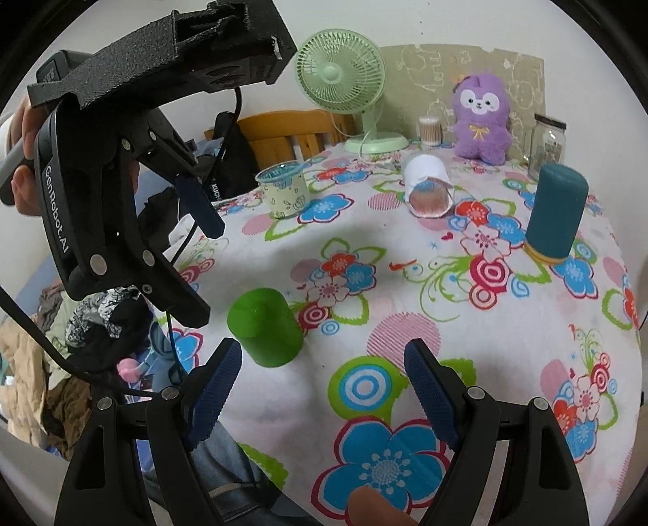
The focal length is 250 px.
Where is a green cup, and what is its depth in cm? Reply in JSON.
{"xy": [265, 332], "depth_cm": 16.8}
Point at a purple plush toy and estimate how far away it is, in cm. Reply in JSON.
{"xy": [480, 117], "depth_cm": 36.1}
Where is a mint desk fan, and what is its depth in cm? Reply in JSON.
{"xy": [342, 73], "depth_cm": 38.6}
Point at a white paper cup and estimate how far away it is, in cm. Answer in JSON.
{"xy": [429, 188], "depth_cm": 27.7}
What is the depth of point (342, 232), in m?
0.32
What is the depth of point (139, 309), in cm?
65.7
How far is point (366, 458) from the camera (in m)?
0.13
